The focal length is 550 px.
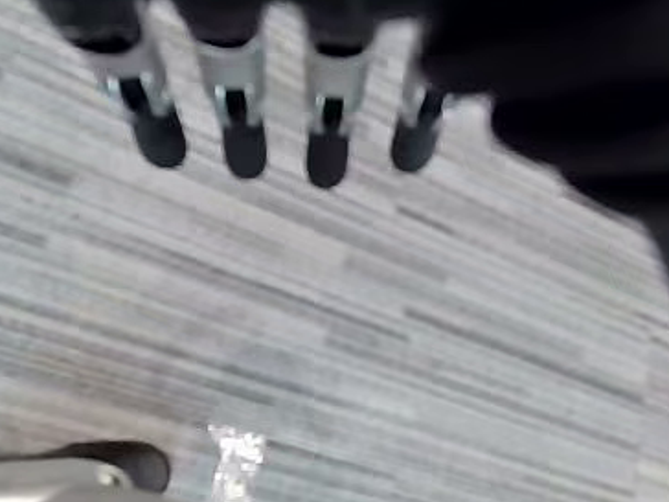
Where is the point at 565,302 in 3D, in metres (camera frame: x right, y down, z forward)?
(0.323, 0.073, 0.787)

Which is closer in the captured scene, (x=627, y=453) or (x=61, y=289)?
(x=61, y=289)

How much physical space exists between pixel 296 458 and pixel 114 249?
302mm

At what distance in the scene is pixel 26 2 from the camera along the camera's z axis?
609mm

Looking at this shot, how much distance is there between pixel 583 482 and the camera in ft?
2.416

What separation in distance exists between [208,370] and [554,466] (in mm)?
468

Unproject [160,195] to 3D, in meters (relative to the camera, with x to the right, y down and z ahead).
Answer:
(-0.192, -0.060, 0.619)

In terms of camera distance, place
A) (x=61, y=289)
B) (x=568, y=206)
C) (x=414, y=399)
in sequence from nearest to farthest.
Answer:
(x=61, y=289) → (x=414, y=399) → (x=568, y=206)

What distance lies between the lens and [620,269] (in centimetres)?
83.5

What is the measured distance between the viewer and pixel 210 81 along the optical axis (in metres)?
0.169

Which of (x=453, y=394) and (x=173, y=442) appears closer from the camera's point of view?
(x=173, y=442)

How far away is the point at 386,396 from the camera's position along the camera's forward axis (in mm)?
664

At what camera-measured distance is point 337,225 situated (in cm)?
68.8

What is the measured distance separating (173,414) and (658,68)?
58.5 centimetres

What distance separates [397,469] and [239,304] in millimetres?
270

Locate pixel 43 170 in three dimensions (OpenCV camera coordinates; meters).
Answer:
(-0.301, -0.083, 0.582)

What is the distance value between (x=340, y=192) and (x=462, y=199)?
0.176 meters

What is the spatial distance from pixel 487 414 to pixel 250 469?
309 millimetres

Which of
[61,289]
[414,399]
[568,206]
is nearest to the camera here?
[61,289]

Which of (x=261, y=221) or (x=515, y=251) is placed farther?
(x=515, y=251)

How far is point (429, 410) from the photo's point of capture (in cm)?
68.1

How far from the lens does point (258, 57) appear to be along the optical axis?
0.542ft

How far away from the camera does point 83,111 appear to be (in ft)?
1.992
